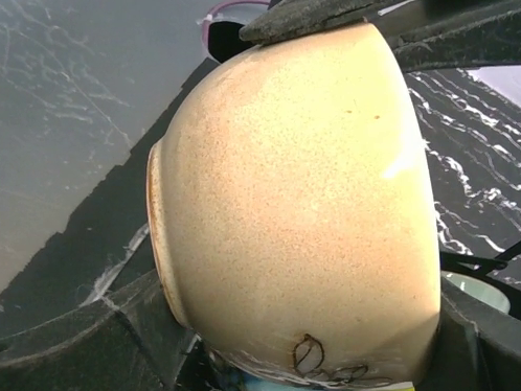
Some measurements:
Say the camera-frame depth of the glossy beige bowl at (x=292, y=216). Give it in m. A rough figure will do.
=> I'd estimate 0.09 m.
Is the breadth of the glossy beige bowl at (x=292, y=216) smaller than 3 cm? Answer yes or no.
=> No.
